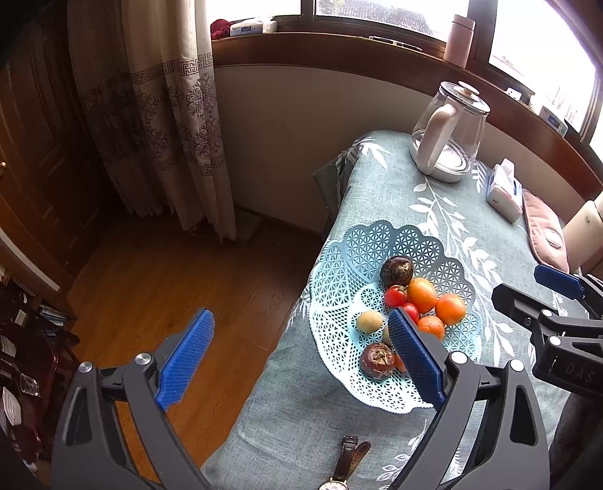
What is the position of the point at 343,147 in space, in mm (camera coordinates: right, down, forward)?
(145, -327, 702)

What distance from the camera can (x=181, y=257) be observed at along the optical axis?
1.111 metres

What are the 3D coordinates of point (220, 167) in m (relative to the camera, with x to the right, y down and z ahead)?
(-0.306, -0.310, 0.832)

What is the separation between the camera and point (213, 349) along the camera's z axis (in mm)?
867

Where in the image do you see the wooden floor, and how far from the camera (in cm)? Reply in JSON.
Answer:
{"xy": [169, 271], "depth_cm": 106.4}

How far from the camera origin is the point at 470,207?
0.362 metres

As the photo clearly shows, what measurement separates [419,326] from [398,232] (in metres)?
0.117

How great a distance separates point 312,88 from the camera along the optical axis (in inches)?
22.67

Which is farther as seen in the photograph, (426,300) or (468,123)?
(468,123)

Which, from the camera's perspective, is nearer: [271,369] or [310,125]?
[271,369]

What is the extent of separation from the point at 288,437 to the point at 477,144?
1.860 feet

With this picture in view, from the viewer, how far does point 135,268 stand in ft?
3.520

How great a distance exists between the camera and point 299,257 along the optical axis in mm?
1114

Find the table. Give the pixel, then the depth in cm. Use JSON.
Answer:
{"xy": [377, 211], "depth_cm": 33.5}

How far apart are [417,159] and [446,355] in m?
0.395

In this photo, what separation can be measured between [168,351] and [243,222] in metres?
1.153

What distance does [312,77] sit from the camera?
21.42 inches

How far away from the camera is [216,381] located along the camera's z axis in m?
0.793

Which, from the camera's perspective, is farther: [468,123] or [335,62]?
[335,62]

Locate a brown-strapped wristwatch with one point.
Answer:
(348, 463)
